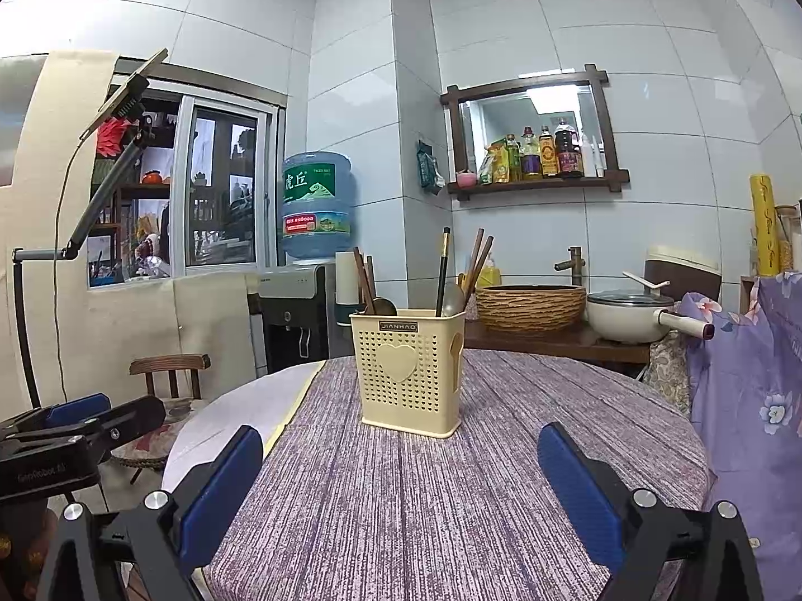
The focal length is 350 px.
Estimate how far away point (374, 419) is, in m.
0.464
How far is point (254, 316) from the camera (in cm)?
121.9
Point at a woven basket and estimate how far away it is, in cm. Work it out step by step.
Pixel: (520, 309)
Endpoints: (531, 285), (531, 332)
Apparent size = 332 − 285 = 47 px
Actual size ≈ 13.7 cm
Distance from the camera = focal length × actual size ÷ apparent size = 350 × 13.7 ÷ 47 = 102.0 cm
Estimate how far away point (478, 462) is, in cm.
35.2
